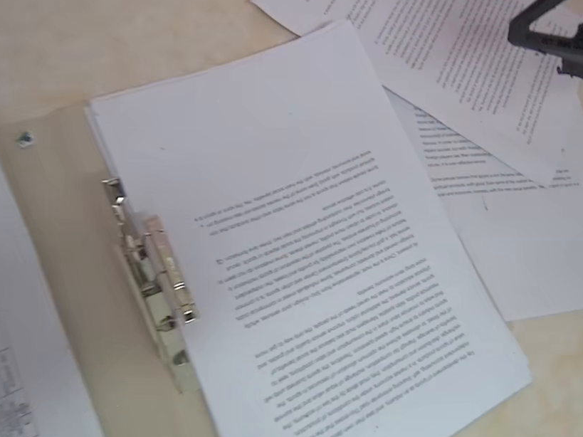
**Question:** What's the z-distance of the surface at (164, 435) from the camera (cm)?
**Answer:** 29.3

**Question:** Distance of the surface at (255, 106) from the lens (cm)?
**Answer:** 38.1

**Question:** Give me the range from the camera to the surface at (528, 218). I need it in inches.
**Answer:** 15.1

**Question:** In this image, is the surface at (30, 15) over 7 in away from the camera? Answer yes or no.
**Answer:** yes

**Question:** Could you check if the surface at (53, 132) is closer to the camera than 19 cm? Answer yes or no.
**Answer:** no

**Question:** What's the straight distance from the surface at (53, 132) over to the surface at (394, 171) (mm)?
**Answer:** 248

